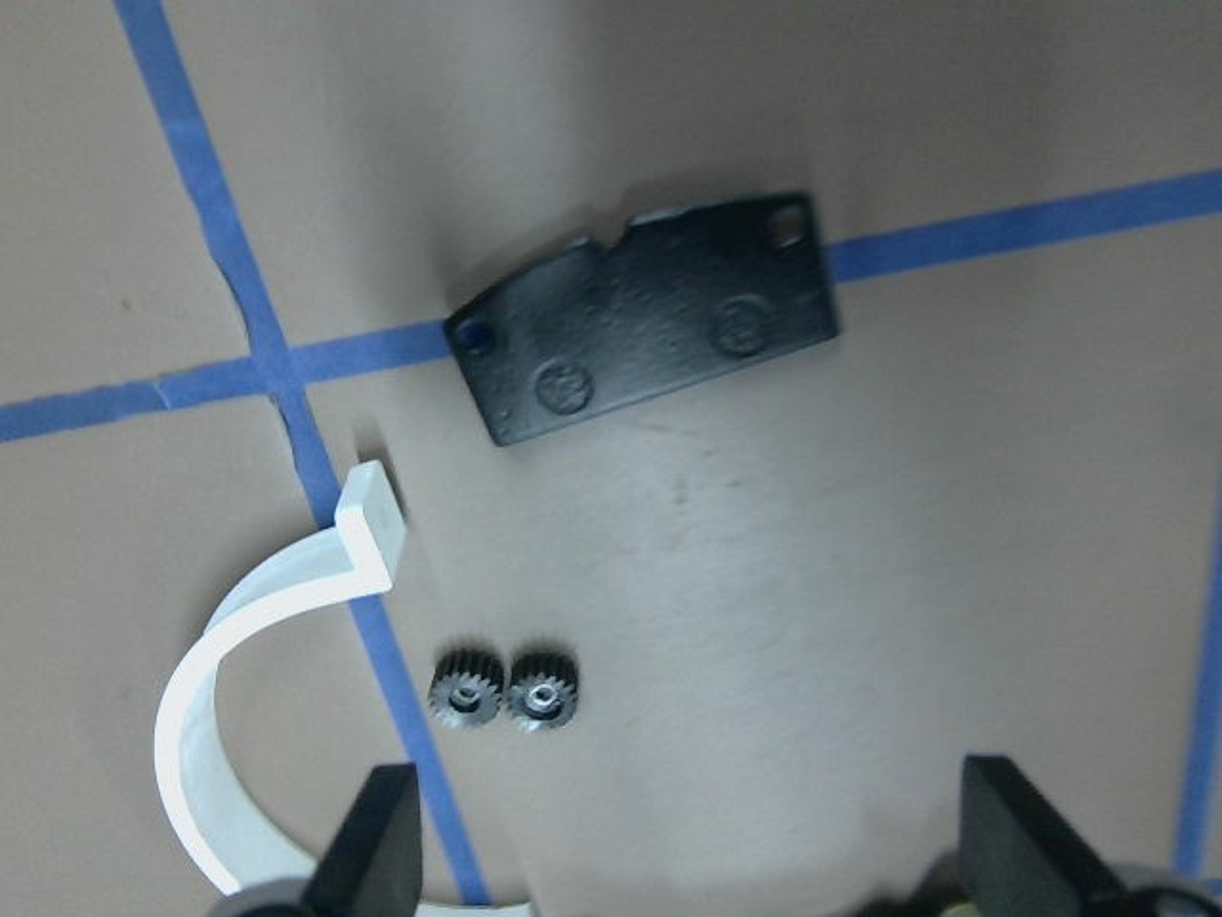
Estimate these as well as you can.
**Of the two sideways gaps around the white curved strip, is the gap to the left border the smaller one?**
Yes

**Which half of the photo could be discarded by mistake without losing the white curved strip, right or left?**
Right

